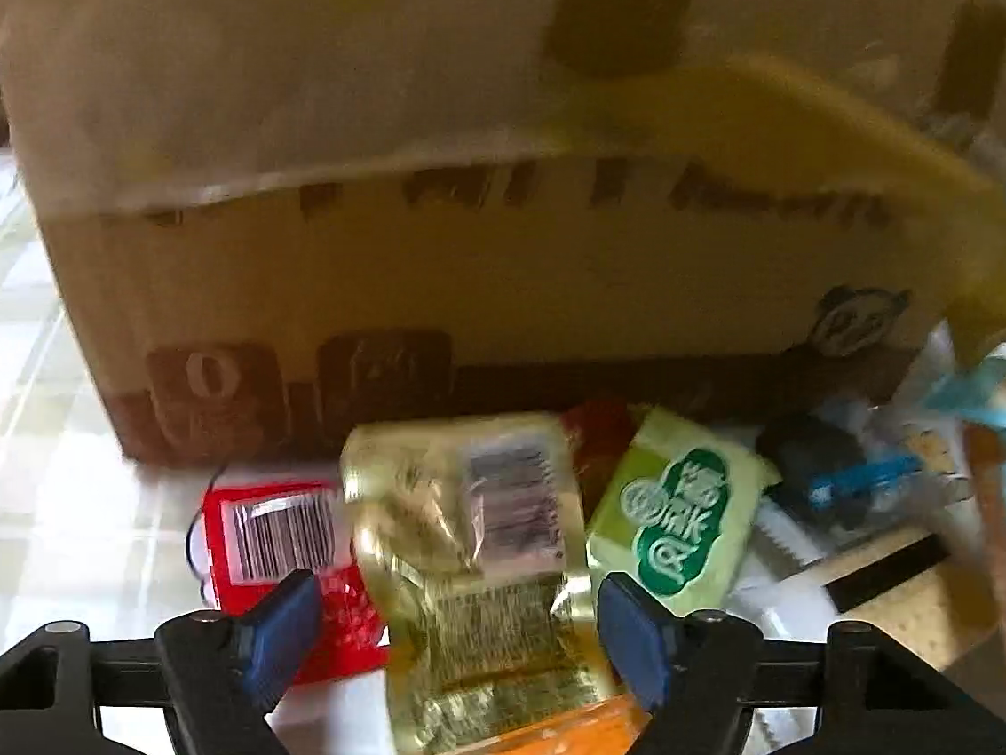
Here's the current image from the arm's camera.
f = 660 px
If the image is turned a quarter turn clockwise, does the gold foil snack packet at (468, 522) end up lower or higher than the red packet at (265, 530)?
lower
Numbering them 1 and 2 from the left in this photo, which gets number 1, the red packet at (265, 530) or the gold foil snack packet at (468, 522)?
the red packet
